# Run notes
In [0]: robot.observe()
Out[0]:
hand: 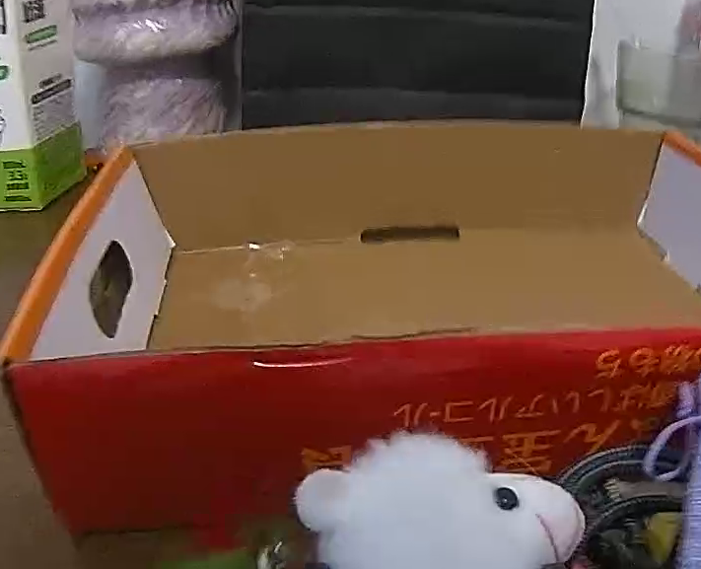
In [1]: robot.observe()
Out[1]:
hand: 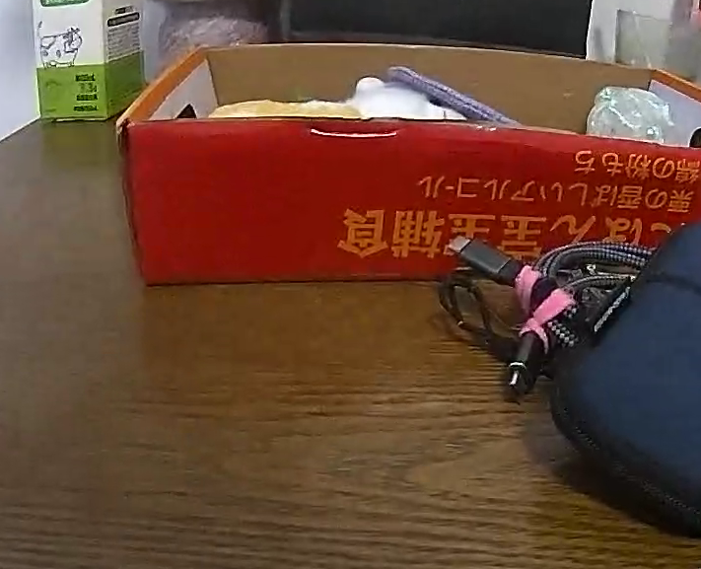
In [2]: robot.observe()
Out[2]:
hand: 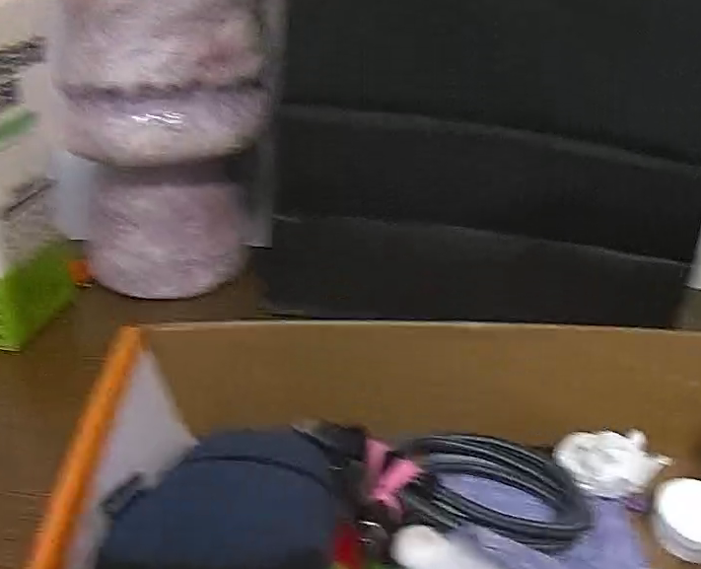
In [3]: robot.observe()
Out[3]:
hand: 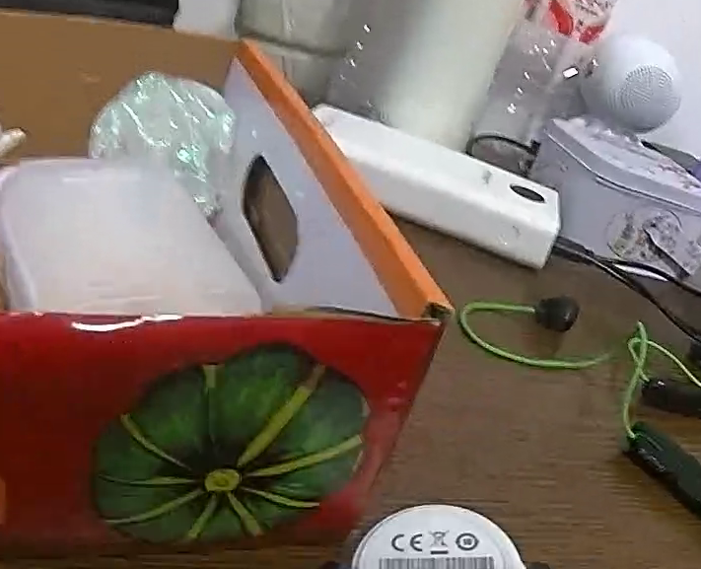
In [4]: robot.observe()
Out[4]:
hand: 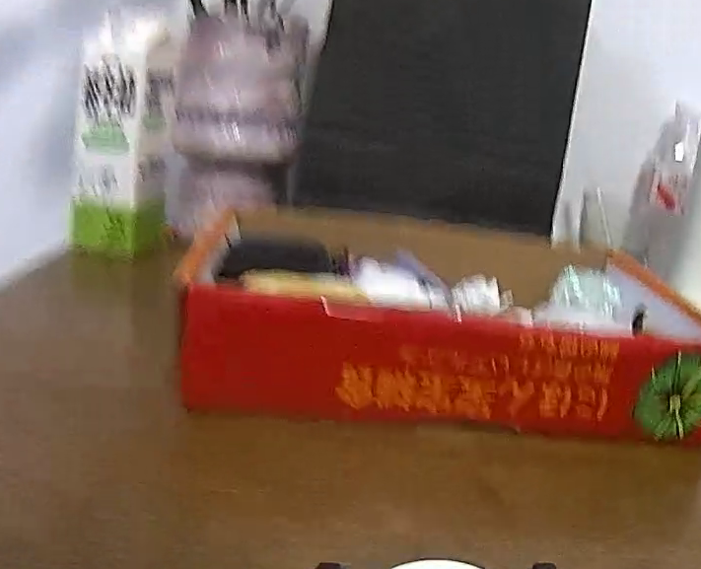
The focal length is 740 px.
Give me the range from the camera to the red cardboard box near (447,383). 39.1 cm.
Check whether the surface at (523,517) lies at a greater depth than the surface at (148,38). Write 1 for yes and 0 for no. 0
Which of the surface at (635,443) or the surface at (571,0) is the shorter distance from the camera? The surface at (635,443).
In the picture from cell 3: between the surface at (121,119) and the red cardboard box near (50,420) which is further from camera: The surface at (121,119).
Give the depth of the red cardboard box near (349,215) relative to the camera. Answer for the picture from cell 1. 29.9 cm.
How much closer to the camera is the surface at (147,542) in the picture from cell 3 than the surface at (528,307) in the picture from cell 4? 45.8 cm.
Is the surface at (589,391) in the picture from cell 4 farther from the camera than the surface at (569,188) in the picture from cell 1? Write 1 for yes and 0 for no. 1
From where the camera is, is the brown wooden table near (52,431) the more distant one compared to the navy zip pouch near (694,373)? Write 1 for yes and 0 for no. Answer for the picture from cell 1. 1
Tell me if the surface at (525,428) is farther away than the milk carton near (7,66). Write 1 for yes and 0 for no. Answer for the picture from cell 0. 0
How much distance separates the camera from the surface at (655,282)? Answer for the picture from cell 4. 52.1 cm.
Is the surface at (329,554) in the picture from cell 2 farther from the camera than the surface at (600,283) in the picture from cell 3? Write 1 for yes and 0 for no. 0
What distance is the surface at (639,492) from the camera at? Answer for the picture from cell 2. 30.3 cm.
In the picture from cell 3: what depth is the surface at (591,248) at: 40.9 cm.
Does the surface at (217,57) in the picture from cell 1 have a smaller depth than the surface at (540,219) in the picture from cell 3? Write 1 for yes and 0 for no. 0
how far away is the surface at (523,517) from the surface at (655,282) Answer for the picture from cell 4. 27.1 cm.
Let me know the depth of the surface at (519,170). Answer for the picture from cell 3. 51.8 cm.
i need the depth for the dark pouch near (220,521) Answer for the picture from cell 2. 19.9 cm.
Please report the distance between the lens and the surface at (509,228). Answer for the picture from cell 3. 36.6 cm.
